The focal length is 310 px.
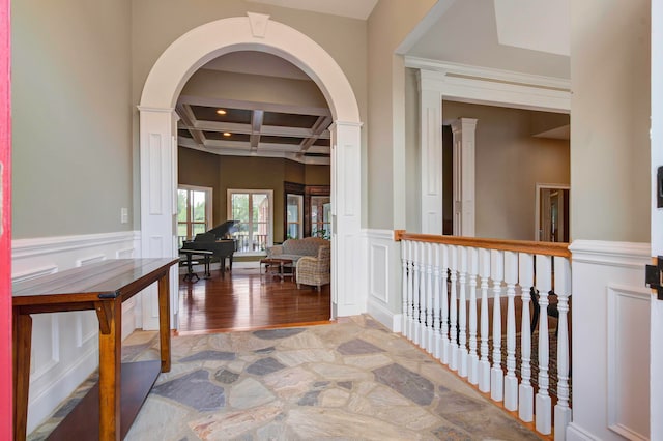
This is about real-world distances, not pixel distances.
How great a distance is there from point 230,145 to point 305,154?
2.23 m

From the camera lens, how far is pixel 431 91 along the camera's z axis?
372 centimetres

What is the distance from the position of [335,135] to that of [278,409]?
9.10ft

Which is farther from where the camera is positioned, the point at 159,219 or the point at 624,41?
the point at 159,219

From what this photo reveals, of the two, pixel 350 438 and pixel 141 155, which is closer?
pixel 350 438

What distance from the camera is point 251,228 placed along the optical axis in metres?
8.70

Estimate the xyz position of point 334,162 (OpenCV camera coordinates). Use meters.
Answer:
(0.03, -0.68, 3.59)

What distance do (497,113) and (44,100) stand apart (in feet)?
20.1

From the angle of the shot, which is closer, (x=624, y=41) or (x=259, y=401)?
(x=624, y=41)

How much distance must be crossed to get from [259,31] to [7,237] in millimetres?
3397

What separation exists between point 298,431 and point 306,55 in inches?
136

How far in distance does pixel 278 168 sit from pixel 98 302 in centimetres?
775

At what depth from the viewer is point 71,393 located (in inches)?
77.7

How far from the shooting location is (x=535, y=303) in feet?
9.00

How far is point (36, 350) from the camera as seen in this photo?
66.0 inches

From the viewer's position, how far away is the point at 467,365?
2.16 m

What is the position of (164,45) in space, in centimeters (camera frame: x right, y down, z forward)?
(-171, -179, 317)

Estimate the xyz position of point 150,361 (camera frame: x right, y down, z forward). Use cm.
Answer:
(-136, 106, 232)

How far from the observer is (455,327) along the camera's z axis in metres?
2.31

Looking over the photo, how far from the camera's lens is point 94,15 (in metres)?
2.36

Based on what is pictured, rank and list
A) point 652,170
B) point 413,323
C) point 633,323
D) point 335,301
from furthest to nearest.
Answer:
point 335,301 > point 413,323 > point 633,323 > point 652,170

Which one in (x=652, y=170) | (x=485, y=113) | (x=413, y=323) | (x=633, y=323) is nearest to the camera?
(x=652, y=170)

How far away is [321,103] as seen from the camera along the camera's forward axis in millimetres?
4633
